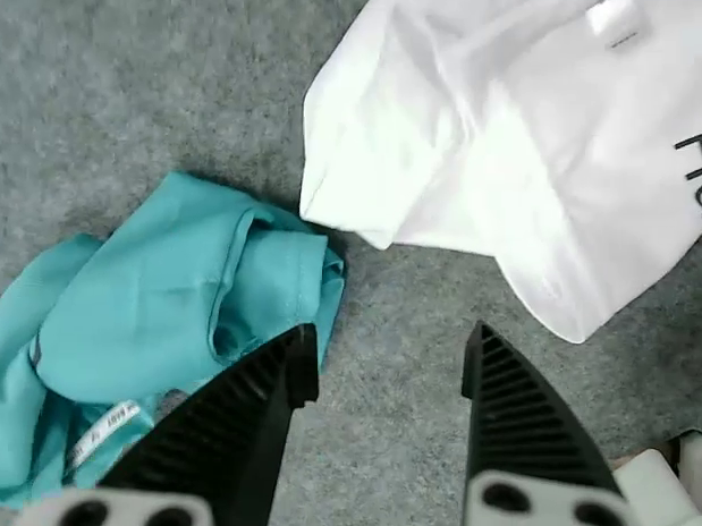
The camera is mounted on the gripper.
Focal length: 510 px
> How far off is pixel (x=617, y=392) from whoever took this picture?
0.256 metres
> Looking at this photo, what's the depth of pixel (x=357, y=144)?
0.239 metres
> Need to know the nearer one: pixel (x=194, y=495) or pixel (x=566, y=308).
pixel (x=194, y=495)
